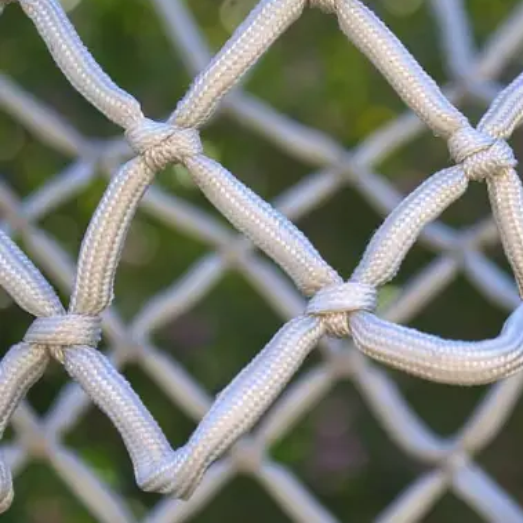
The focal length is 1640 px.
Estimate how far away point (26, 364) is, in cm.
37.5
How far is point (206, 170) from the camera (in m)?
0.375
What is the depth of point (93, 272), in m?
0.373
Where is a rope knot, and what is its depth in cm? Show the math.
Position in the image: (163, 144)
Edges: (127, 140), (202, 146)
Apparent size = √((202 − 127)² + (146 − 140)²) = 75 px
True size ≈ 1.7 cm
Distance from the camera = focal length × true size ÷ apparent size = 1640 × 1.7 ÷ 75 = 37.2 cm
